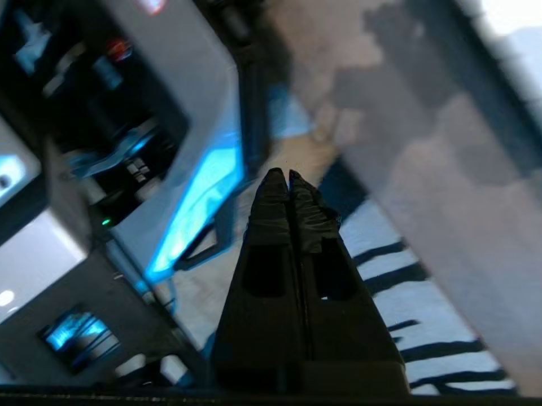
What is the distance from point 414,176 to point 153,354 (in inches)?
19.15

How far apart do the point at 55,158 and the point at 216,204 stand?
0.23 meters

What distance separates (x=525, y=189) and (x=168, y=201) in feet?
1.75

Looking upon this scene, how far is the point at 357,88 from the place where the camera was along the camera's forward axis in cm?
59.0

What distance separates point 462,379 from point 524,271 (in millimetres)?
288

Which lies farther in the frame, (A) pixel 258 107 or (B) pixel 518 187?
(B) pixel 518 187

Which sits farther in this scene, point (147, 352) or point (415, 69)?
point (415, 69)

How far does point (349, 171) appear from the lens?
0.65m

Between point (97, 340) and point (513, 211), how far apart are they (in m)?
0.61

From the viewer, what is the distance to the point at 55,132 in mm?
384

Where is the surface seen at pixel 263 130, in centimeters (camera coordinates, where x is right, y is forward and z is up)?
(-1.2, 46.9, 9.2)

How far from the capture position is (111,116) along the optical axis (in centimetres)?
54.3

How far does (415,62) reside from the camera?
0.56 m

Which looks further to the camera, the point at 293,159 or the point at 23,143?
the point at 293,159

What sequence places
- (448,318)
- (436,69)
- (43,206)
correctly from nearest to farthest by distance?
(43,206) → (436,69) → (448,318)

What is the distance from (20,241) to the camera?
0.954 ft

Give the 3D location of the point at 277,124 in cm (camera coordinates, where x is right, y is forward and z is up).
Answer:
(0.9, 66.2, 14.1)

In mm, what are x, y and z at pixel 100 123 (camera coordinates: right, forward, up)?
(-266, 550, 123)

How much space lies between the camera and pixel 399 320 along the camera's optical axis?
75.5cm

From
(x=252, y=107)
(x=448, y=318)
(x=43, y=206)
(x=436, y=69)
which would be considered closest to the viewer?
(x=43, y=206)

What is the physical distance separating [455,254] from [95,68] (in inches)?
25.16

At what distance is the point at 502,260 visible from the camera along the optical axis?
62.6 cm

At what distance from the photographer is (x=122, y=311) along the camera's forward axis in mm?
309
